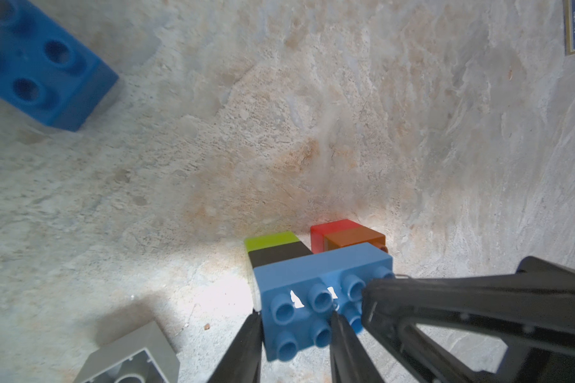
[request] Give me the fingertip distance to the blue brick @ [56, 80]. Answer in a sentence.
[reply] It's 12.7cm.
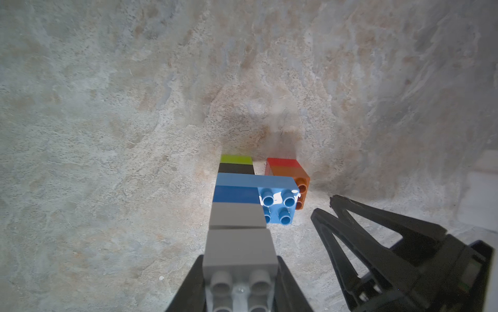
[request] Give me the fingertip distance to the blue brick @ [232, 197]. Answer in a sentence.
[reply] It's 3.5cm.
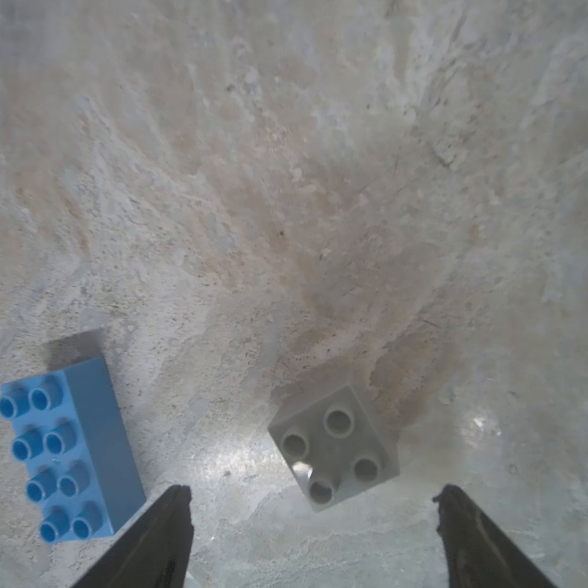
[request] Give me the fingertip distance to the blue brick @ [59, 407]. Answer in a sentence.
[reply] It's 10.2cm.
